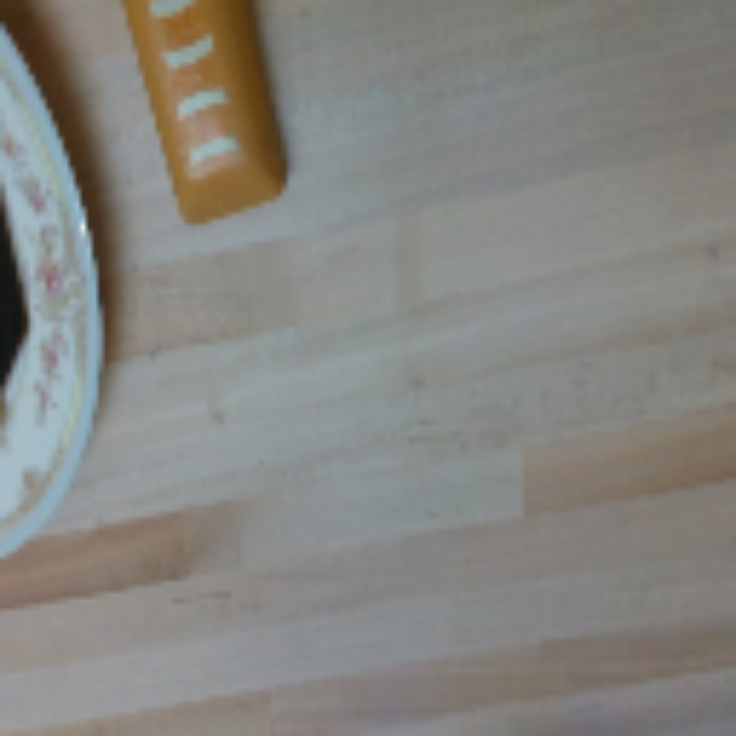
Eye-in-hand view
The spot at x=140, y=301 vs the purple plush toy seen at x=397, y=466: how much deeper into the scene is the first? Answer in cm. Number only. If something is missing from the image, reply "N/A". N/A
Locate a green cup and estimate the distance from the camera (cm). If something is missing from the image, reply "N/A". N/A
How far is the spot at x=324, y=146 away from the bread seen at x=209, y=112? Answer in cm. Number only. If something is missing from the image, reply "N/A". 5.6
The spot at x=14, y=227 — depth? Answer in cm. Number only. 35.3
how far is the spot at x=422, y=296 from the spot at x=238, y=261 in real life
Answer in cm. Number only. 9.5
